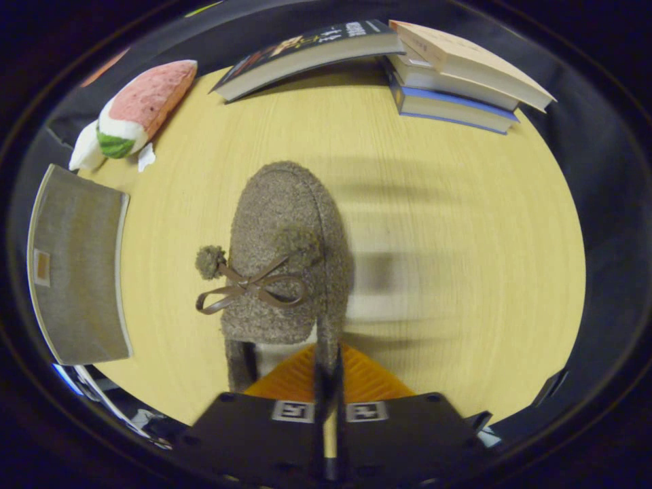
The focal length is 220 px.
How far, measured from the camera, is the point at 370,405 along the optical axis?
0.193 ft

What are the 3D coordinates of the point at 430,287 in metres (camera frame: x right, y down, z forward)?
(0.083, 0.040, 0.158)

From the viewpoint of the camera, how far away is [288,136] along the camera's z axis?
212mm

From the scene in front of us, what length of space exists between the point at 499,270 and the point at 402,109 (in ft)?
0.73

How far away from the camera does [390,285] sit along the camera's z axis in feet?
0.54

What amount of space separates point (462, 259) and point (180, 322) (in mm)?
283

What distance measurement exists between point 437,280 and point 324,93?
0.29m

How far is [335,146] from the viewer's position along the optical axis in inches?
7.93

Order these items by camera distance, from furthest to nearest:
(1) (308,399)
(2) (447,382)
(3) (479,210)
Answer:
1. (3) (479,210)
2. (2) (447,382)
3. (1) (308,399)

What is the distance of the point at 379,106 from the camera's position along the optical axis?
8.31 inches

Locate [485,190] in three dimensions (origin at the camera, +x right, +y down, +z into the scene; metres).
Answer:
(0.160, -0.064, 0.171)

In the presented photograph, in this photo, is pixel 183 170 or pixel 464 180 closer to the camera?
pixel 464 180

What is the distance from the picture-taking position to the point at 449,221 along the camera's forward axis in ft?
0.55

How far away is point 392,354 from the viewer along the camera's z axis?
14.9 cm

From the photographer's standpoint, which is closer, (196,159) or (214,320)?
(214,320)

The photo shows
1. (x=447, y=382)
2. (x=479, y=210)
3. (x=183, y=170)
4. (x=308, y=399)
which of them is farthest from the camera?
(x=183, y=170)

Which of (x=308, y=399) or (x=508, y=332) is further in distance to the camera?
(x=508, y=332)

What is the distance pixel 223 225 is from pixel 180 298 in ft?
0.33

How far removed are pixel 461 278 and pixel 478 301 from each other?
0.03 meters

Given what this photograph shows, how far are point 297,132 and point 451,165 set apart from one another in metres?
0.17

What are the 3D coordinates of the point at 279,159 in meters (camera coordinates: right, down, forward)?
(-0.048, -0.099, 0.206)

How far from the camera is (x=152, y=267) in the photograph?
20.0 centimetres

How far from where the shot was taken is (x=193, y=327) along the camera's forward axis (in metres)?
0.18
